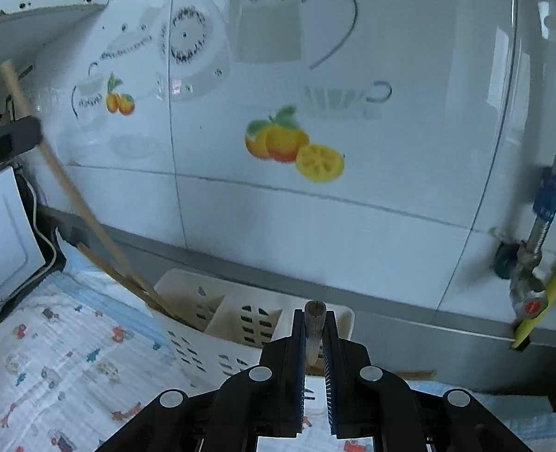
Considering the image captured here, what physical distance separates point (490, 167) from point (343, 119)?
0.14 meters

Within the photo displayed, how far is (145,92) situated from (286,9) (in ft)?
0.61

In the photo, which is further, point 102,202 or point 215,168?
point 102,202

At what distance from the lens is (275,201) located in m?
0.29

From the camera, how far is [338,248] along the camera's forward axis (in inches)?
11.45

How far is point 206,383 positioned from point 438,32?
0.42m

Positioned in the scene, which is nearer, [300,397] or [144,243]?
[300,397]

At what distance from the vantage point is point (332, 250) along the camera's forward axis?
0.29 m

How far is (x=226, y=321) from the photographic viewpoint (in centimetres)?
27.7

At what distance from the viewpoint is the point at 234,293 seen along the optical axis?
0.28 meters

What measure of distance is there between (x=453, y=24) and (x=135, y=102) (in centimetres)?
34.2

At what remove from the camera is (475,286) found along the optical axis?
0.803 feet

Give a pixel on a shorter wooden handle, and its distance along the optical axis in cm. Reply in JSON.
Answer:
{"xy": [314, 317], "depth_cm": 10.6}

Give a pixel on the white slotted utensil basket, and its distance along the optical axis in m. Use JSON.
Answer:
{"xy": [228, 326], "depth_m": 0.279}

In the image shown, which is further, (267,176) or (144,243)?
(144,243)

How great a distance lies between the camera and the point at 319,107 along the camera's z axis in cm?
23.1

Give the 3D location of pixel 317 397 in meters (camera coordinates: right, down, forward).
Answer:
(0.036, 0.171, 0.247)

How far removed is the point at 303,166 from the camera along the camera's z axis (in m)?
0.26

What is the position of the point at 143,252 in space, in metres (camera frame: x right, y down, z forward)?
(-0.200, 0.035, 0.389)
